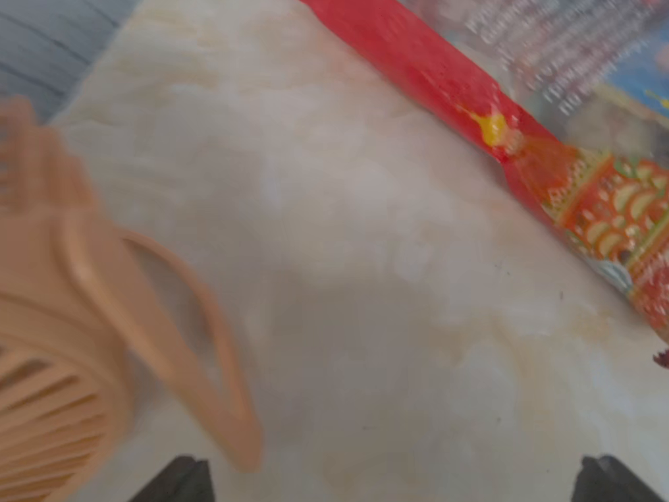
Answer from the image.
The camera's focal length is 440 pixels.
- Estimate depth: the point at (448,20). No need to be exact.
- 6in.
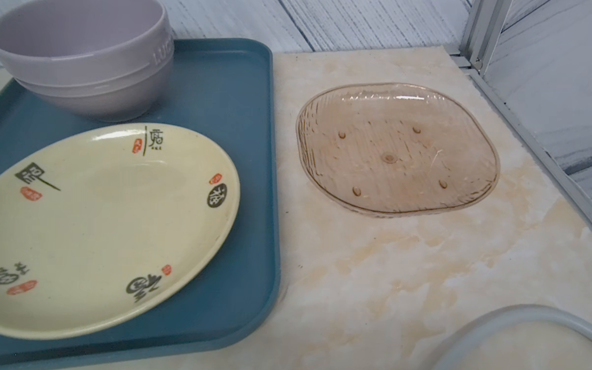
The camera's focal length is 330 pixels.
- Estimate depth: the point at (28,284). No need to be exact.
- 8in.
